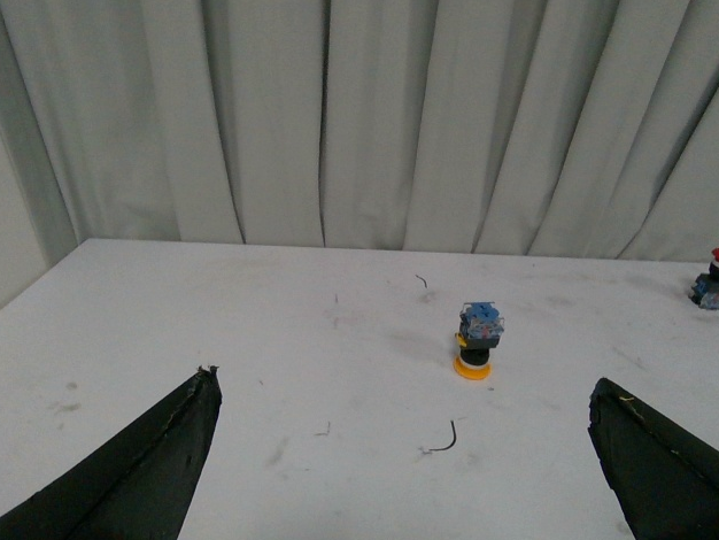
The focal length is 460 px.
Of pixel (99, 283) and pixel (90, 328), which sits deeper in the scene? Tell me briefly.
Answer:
The farther one is pixel (99, 283).
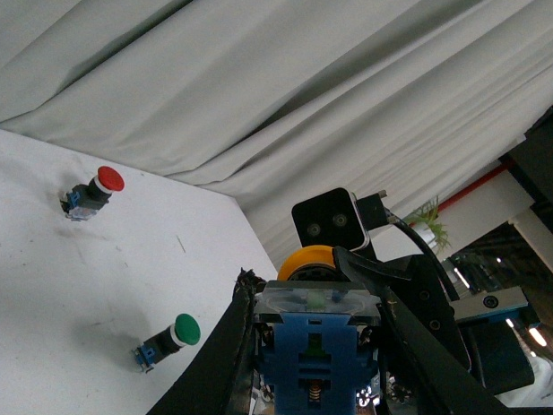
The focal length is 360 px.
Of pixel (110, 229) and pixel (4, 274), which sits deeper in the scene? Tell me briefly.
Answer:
The farther one is pixel (110, 229).
